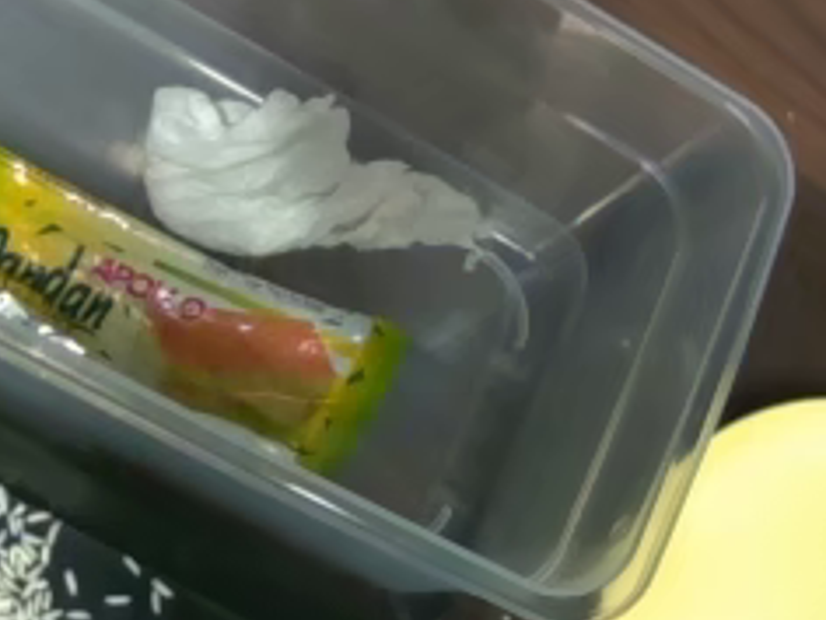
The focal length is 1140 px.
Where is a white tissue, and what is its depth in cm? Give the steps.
Location: (257, 187)
Endpoints: (144, 169), (438, 180)
Apparent span = √((438 - 144)² + (180 - 169)²) = 294 px
Actual span ≈ 8.4 cm
Distance from the camera = focal length × actual span / apparent span = 1140 × 8.4 / 294 = 32.6 cm
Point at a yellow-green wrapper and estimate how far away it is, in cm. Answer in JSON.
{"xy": [281, 362], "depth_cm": 31.0}
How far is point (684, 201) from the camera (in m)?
0.282
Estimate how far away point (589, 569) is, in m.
0.234
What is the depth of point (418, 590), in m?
0.310
